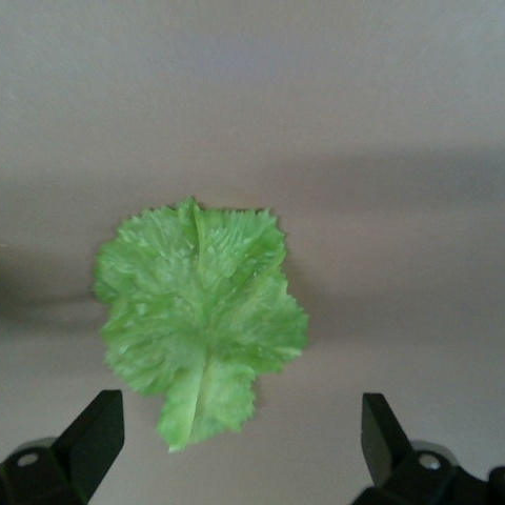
the green lettuce leaf near (205, 318) width estimate (meters): 0.105
the green lettuce leaf near (205, 318) depth estimate (meters): 0.229
